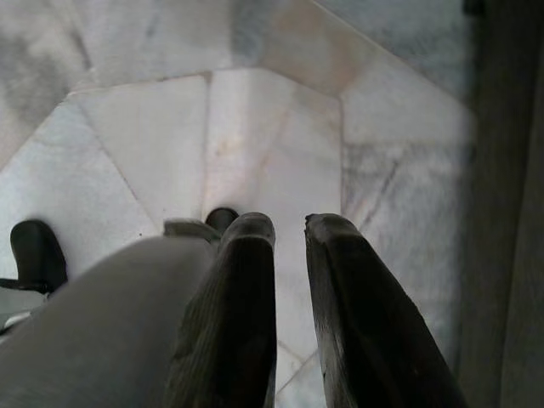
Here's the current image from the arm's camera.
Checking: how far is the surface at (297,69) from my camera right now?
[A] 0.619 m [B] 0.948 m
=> [A]
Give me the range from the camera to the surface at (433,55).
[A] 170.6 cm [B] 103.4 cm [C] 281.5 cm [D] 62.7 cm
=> [D]
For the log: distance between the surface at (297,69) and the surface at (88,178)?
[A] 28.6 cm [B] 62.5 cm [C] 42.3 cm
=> [C]
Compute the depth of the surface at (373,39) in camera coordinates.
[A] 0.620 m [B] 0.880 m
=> [A]
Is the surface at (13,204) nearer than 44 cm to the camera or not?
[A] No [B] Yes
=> [A]
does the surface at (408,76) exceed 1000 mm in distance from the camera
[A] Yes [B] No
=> [B]
